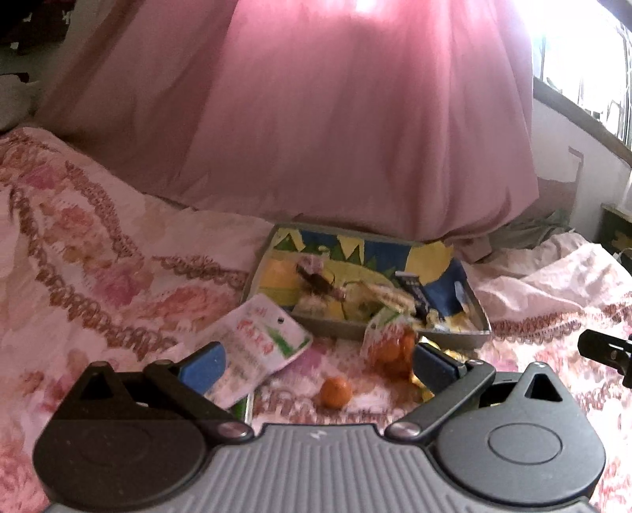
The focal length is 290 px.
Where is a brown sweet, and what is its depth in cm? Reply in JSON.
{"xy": [336, 392], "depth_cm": 28.7}
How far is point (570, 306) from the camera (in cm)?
42.9
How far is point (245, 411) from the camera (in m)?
0.250
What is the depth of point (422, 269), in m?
0.545
